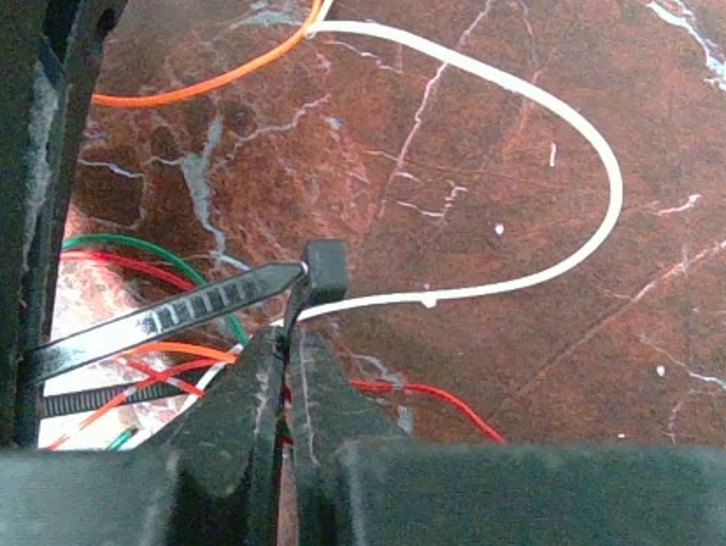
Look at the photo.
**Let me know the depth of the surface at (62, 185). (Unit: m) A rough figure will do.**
Around 0.10 metres

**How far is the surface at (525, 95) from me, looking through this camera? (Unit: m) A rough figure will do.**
Around 0.18 metres

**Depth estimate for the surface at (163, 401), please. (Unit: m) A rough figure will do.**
Around 0.16 metres

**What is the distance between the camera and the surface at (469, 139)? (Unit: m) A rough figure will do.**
Around 0.18 metres

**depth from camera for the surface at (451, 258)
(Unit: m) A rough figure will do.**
Around 0.17 metres

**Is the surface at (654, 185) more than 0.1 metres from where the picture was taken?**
Yes

